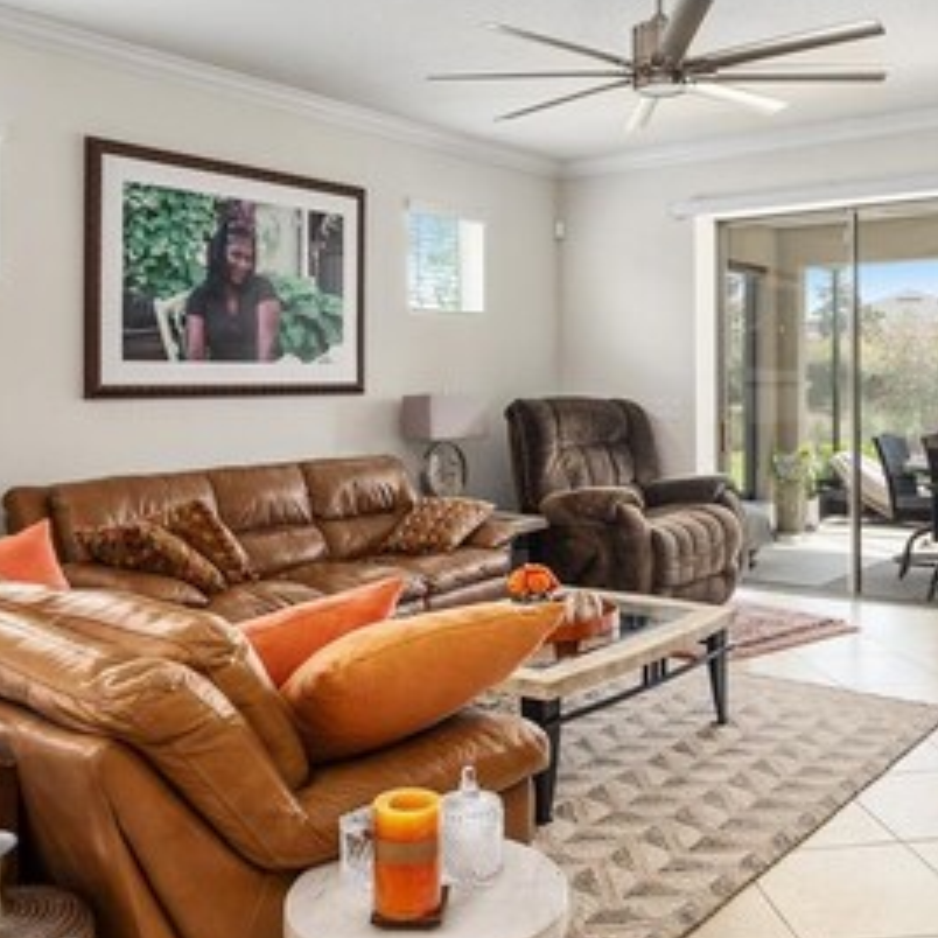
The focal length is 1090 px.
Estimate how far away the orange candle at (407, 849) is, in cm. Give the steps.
Endpoints: (406, 788), (408, 926)
True size: about 18.2 cm
Size in the image = sqrt((408 - 406)^2 + (926 - 788)^2) = 138 px
Distance = focal length * true size / size in the image = 1090 * 18.2 / 138 = 143.8 cm
